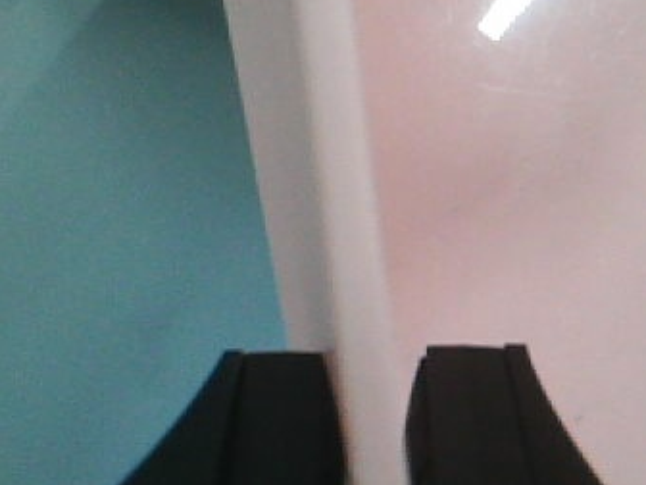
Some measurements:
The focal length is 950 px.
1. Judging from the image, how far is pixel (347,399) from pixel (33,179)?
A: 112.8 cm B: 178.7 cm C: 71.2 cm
A: 112.8 cm
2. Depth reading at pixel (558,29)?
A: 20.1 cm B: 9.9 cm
A: 20.1 cm
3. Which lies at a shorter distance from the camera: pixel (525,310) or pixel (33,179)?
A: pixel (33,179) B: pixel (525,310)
B: pixel (525,310)
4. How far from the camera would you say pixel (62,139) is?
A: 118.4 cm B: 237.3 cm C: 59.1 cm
A: 118.4 cm
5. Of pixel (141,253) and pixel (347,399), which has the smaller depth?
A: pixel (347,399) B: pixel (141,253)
A: pixel (347,399)
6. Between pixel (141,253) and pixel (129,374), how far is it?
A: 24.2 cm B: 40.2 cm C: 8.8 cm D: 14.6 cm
D: 14.6 cm
